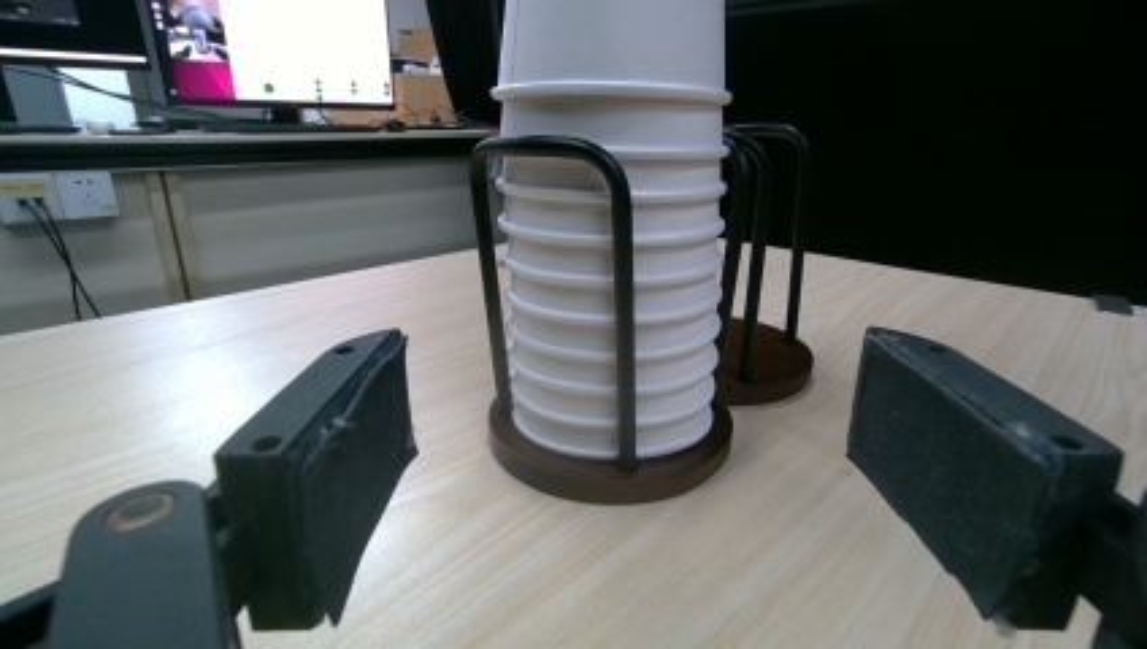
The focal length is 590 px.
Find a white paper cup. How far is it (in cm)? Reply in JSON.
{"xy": [582, 39], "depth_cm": 18.1}
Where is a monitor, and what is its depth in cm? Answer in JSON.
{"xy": [277, 55], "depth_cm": 160.5}
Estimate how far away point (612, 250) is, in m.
0.196
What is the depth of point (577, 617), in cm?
16.9
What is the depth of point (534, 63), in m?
0.191
